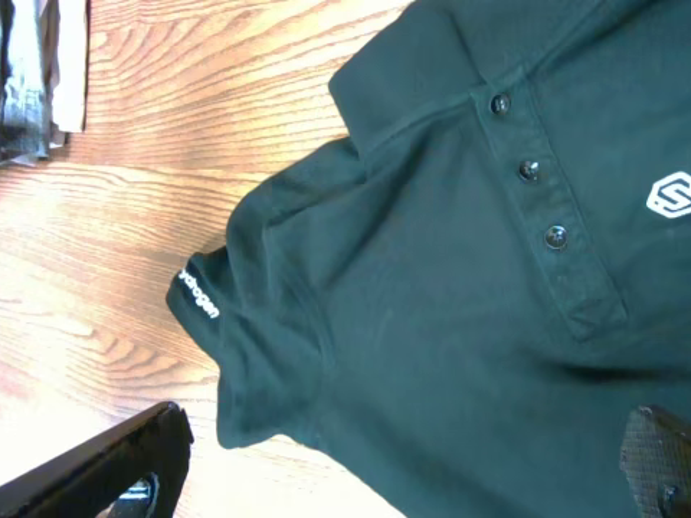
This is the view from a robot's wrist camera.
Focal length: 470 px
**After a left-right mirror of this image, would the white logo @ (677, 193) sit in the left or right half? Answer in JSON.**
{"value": "left"}

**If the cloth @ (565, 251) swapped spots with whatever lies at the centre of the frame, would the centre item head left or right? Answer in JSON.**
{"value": "right"}

